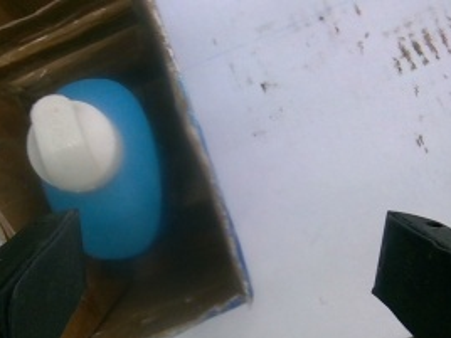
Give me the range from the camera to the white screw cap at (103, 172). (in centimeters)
about 13.4 centimeters

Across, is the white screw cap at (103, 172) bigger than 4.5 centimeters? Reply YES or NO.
NO

